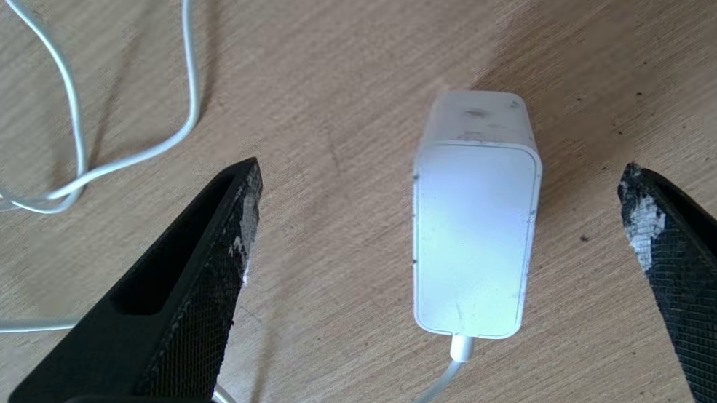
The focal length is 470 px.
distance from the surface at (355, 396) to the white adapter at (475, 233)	4.5 inches
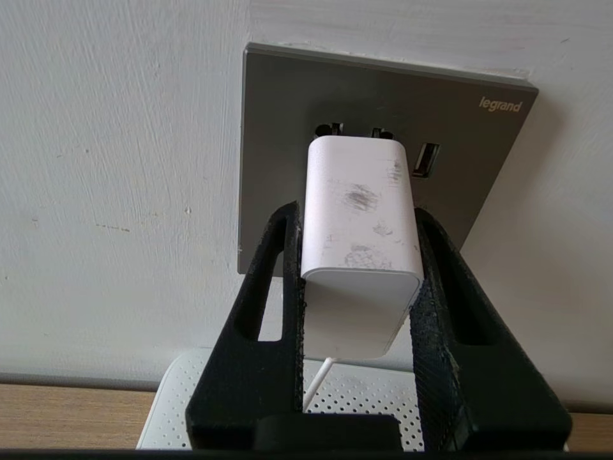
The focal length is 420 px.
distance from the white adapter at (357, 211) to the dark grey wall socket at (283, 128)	1.7 inches
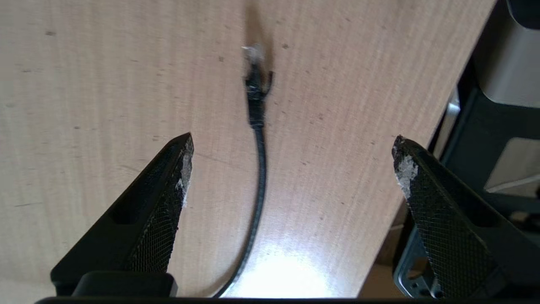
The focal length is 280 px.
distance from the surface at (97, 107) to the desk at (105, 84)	0.7 inches
